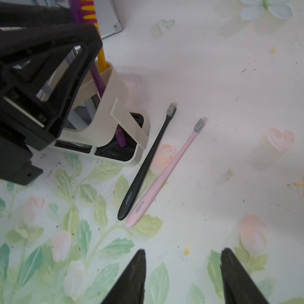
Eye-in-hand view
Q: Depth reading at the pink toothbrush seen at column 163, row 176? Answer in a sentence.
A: That's 25.5 cm.
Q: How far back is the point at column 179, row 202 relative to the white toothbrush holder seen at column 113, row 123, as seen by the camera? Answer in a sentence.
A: The gap is 3.6 cm.
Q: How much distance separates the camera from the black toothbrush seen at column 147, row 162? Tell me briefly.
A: Approximately 26.9 cm.
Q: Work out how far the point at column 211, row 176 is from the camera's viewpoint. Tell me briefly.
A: Close to 23.4 cm.
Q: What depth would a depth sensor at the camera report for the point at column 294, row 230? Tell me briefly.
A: 18.1 cm from the camera.
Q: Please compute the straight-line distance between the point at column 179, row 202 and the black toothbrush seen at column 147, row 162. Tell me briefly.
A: approx 7.5 cm
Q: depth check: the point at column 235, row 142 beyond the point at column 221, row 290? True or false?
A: True
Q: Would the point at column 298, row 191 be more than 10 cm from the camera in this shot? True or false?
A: True
